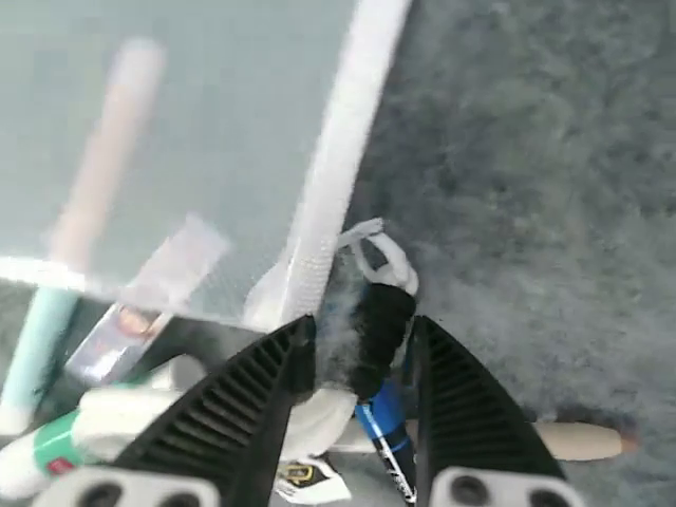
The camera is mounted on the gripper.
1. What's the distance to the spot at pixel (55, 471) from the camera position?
6.4 in from the camera.
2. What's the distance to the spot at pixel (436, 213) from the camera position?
5.5 in from the camera.
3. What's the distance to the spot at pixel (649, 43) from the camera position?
4.8 in from the camera.
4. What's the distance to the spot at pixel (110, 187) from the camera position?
5.9 in from the camera.
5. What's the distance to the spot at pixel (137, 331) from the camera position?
6.2 in from the camera.
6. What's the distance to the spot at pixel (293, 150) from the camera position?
5.5 in from the camera.
